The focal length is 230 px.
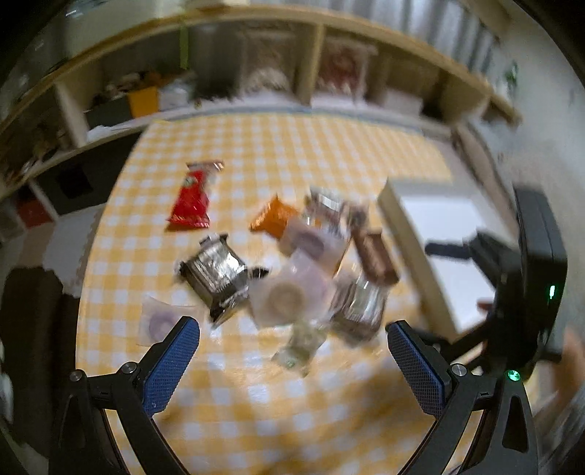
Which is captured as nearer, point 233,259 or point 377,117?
point 233,259

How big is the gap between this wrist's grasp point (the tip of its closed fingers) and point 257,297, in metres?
0.157

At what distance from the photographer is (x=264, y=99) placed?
52.6 centimetres

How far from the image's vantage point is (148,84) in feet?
1.402

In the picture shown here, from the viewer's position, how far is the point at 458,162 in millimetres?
570

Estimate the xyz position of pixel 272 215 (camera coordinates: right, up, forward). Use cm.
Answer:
(-3.0, 5.7, 33.4)

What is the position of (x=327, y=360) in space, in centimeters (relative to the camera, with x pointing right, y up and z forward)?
(4.0, -12.6, 26.0)

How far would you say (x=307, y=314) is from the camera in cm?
28.3

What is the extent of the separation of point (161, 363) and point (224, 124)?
0.506 m

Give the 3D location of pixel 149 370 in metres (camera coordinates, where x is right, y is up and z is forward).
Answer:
(-0.052, -0.042, 0.066)

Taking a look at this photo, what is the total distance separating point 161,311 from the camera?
24.9cm

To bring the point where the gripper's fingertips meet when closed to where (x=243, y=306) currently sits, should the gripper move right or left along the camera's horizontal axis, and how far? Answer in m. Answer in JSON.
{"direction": "left", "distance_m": 0.059}

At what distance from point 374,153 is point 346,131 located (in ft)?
0.292

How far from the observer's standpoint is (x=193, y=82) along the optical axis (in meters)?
0.500

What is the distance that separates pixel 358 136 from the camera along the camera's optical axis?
48.5 cm

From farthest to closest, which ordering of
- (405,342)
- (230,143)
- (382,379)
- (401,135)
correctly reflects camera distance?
(401,135), (230,143), (382,379), (405,342)

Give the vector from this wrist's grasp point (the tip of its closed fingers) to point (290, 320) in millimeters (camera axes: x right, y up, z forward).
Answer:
(-4, -44, 145)

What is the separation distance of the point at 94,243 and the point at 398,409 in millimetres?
493

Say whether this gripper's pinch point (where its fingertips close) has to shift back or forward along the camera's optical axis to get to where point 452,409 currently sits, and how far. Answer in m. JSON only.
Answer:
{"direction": "back", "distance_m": 0.083}

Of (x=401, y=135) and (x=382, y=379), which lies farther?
(x=401, y=135)

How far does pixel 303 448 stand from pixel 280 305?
18.1 cm

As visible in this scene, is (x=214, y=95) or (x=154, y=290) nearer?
(x=154, y=290)

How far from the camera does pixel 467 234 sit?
0.390 metres

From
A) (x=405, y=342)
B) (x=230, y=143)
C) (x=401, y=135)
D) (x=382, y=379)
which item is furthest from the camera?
(x=401, y=135)

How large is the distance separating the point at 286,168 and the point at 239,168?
84mm

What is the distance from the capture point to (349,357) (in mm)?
264

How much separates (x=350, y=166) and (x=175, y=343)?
43.6 cm
